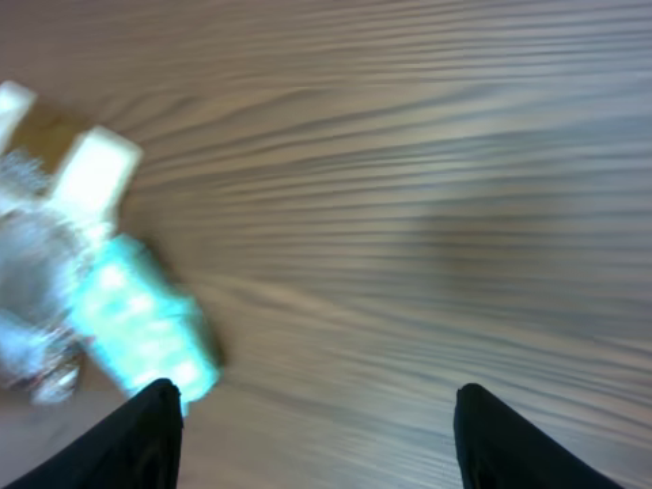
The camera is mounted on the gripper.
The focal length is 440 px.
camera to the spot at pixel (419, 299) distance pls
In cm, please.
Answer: 24.6cm
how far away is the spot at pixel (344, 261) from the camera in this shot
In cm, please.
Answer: 26.1cm
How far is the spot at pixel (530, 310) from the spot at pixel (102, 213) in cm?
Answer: 29.0cm
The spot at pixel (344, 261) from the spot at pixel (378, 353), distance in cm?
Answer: 5.8cm
